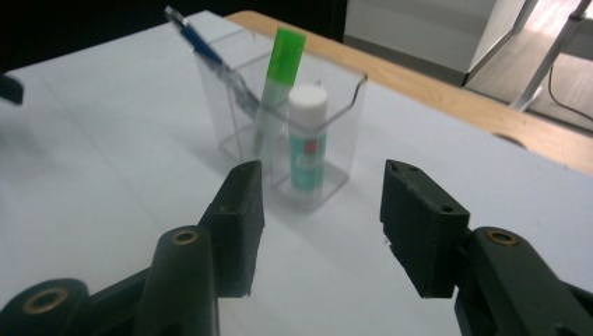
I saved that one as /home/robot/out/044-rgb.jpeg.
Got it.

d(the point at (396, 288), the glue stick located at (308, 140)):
11.5 centimetres
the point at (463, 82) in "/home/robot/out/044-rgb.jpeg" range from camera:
151.9 centimetres
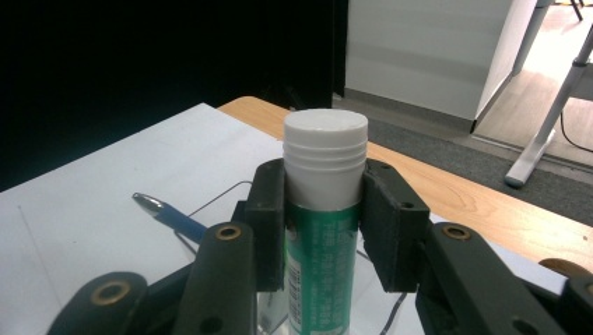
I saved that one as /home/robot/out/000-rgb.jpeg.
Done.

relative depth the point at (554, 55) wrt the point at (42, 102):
138.6 centimetres
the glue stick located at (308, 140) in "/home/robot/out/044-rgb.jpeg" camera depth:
19.3 centimetres
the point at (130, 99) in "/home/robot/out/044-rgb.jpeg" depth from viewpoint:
37.1 centimetres
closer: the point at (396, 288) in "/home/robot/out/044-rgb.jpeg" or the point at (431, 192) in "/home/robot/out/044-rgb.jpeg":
the point at (431, 192) in "/home/robot/out/044-rgb.jpeg"
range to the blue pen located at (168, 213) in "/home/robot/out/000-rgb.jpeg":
17.5 centimetres
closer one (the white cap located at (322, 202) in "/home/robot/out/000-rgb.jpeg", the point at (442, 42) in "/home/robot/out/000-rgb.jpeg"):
the white cap located at (322, 202) in "/home/robot/out/000-rgb.jpeg"
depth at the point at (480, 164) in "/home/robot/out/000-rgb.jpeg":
131.1 centimetres
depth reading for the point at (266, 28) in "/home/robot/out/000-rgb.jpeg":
132.4 centimetres
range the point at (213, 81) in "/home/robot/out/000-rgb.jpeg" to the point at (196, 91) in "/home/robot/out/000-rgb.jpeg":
8.7 centimetres
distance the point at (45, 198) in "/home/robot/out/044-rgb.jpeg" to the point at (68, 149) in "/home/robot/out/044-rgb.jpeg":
6.6 centimetres
